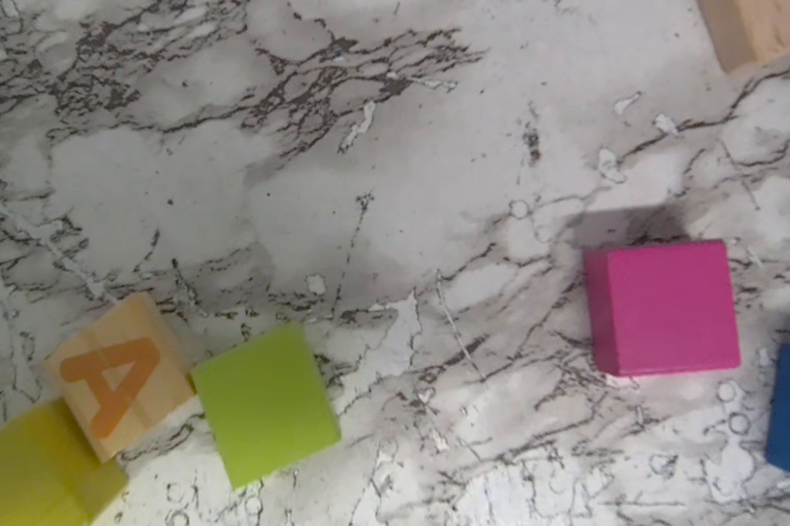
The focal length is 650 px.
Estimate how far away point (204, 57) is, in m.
0.188
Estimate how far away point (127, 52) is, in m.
0.189
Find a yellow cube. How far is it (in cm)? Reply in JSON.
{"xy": [16, 498], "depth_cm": 15.1}
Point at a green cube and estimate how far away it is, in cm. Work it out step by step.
Pixel: (264, 404)
Opposite edges: (210, 427), (323, 383)
Apparent size = sqrt((323 - 210)**2 + (427 - 383)**2) = 121 px
Physical size ~ 3.1 cm
Depth = focal length * physical size / apparent size = 650 * 3.1 / 121 = 16.7 cm
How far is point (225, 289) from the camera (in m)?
0.182
